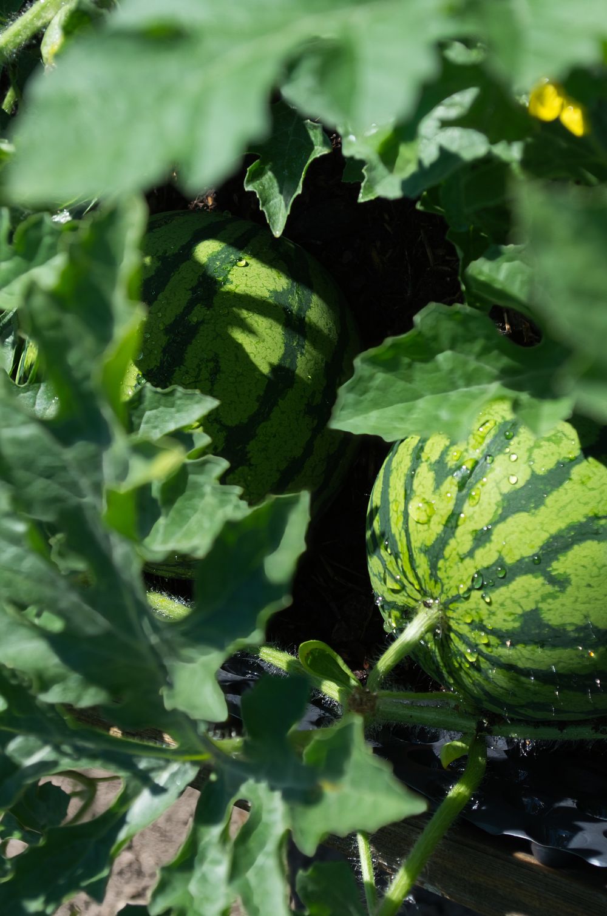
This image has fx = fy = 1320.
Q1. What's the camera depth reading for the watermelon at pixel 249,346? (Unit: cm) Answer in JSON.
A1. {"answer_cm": 88.9}

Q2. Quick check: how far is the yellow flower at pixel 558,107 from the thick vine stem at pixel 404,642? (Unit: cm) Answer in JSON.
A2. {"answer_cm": 32.2}

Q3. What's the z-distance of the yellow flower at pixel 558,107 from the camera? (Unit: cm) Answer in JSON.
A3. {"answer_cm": 67.4}

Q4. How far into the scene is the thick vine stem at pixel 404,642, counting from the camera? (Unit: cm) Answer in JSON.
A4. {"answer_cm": 79.5}

